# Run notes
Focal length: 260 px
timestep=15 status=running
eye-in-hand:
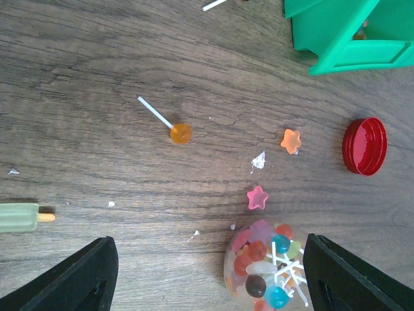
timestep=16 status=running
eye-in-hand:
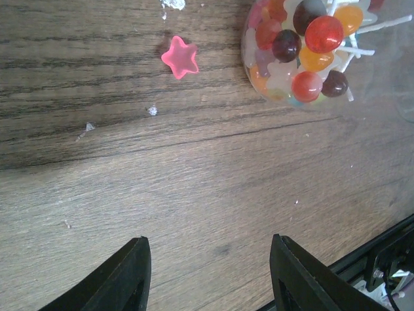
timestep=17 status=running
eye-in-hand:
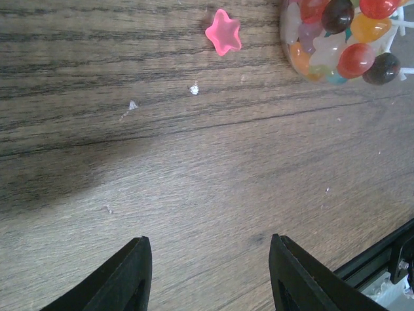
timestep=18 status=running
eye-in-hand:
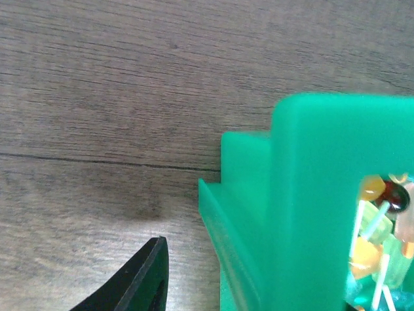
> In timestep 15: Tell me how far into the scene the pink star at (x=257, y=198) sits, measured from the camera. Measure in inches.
approximately 8.7 inches
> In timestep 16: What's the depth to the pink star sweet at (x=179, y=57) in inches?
approximately 5.3 inches
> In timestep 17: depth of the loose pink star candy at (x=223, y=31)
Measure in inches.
approximately 5.1 inches
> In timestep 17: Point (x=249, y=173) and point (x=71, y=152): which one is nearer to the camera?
point (x=71, y=152)
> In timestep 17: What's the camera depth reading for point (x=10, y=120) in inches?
approximately 3.9 inches
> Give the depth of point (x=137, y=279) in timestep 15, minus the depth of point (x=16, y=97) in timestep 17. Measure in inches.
3.1 inches
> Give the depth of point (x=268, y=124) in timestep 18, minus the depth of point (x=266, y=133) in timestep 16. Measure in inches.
-3.1 inches
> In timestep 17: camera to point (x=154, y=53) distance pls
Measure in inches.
approximately 4.7 inches
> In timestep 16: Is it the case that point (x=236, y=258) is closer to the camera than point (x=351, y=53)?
no
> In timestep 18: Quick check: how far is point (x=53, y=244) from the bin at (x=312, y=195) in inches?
approximately 4.1 inches
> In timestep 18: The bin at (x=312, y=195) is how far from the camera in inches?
approximately 1.8 inches
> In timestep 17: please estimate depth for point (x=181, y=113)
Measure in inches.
approximately 5.3 inches
